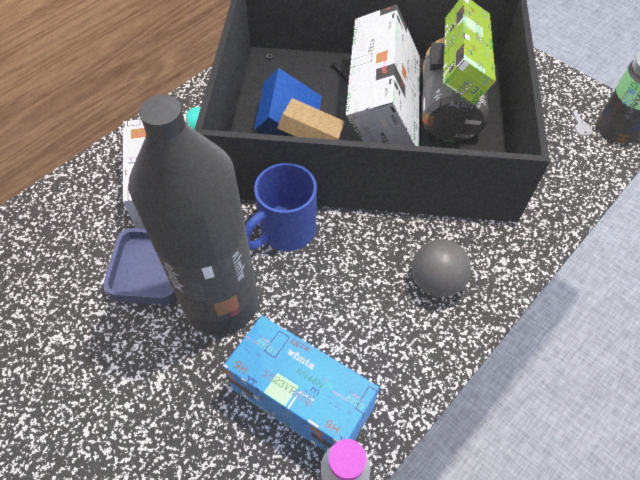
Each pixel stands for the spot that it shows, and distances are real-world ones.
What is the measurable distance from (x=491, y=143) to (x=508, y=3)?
19.5 centimetres

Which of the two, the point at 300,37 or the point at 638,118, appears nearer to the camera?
the point at 638,118

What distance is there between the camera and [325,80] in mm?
873

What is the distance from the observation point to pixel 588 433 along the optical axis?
1.243m

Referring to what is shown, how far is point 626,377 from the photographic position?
130.9 centimetres

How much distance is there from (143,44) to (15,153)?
257 millimetres

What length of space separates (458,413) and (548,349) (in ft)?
0.889

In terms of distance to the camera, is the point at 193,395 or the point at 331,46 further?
the point at 331,46

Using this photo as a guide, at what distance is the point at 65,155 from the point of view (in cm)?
93.5

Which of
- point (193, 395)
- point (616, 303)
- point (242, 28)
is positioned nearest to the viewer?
point (193, 395)

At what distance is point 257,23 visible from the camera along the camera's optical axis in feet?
2.867

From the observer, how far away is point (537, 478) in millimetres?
1195

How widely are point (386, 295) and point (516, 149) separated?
26.1 cm

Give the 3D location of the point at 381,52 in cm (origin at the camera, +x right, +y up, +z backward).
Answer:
(8.0, 24.3, -75.1)

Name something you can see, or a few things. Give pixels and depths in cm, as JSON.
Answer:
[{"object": "mug", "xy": [284, 195], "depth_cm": 73.4}, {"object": "bottle", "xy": [345, 462], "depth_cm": 46.5}]

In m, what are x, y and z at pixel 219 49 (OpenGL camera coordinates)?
(-0.127, 0.241, -0.735)

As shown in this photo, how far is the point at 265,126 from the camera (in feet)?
2.456

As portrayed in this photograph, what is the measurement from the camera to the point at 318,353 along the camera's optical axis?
1.872ft
